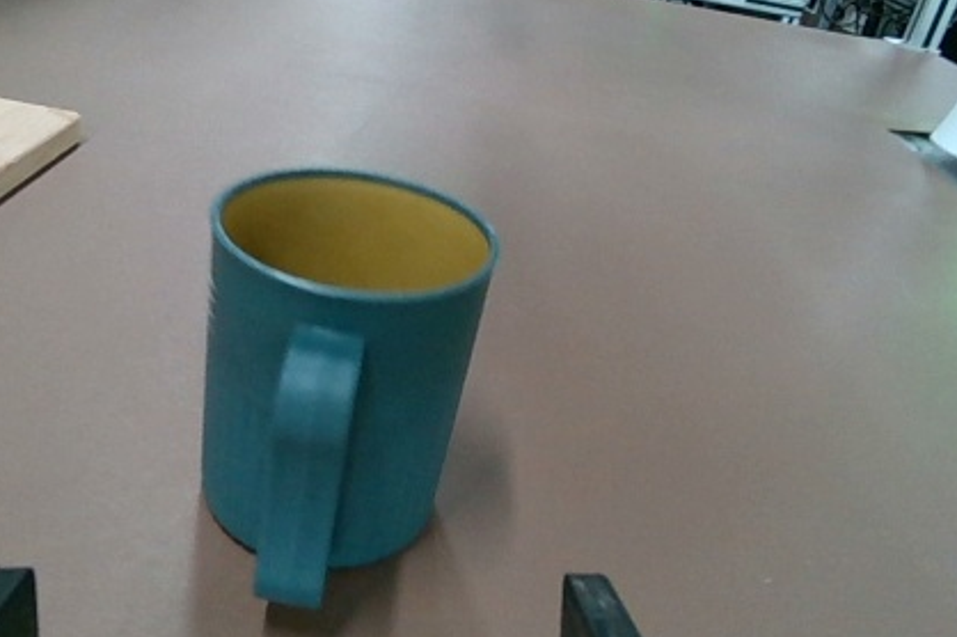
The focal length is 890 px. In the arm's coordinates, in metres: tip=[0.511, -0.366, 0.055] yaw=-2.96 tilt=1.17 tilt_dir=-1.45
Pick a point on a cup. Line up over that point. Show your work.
Cup: at (342, 374)
Where the gripper would land: below the picture
Gap right in the picture ≈ 0.005 m
Gap up in the picture ≈ 0.056 m
Picture right, in the arm's axes = (cos(yaw), sin(yaw)) = (cos(-2.96), sin(-2.96)) = (-0.984, -0.181)
Picture up, in the arm's axes = (-sin(yaw), cos(yaw)) = (0.181, -0.984)
Move = gap right · picture right + gap up · picture up = 0.005 · (-0.984, -0.181) + 0.056 · (0.181, -0.984) = (0.005, -0.056) m
Goal = tip + move = (0.511, -0.366) + (0.005, -0.056) = (0.516, -0.422) m
Distance to move = √(0.005² + (-0.056)²) = 0.056 m
Already lined up (within 0.02 m)? 0.056 ≥ 0.02, so no
